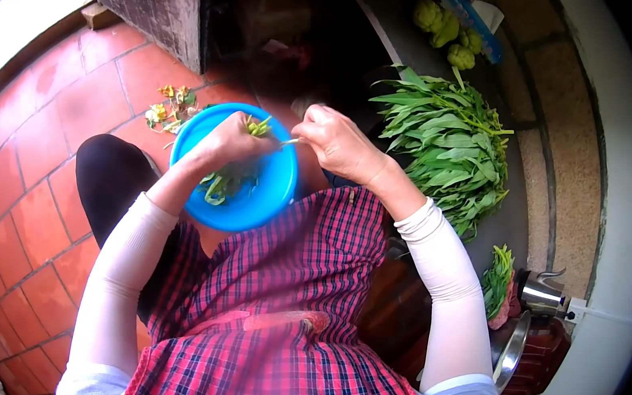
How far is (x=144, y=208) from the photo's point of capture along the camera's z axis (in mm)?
234

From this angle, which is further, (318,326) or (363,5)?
(363,5)

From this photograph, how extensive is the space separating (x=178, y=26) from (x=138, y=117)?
0.336 metres

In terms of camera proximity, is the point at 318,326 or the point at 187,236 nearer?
the point at 318,326

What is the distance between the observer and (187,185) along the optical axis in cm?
26.6

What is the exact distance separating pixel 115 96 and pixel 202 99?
0.296 m

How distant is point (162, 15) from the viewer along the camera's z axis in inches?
15.13

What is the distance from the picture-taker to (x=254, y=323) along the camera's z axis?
0.305 meters

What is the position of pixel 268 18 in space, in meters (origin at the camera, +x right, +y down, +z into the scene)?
(-0.119, -0.528, 0.578)

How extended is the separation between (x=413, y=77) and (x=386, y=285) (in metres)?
0.918

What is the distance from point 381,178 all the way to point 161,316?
36.7cm

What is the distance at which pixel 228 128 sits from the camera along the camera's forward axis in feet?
0.928

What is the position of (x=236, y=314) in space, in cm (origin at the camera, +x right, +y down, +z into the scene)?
(-11.1, 17.0, 31.7)

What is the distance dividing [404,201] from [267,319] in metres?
0.243

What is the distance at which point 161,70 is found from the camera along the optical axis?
0.615 meters

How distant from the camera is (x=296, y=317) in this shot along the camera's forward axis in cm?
32.3

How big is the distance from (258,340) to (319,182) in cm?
54.8

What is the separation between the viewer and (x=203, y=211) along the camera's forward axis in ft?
1.683

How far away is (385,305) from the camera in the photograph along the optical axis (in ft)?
3.213

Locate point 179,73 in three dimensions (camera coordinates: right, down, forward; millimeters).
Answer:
(-427, -412, 640)
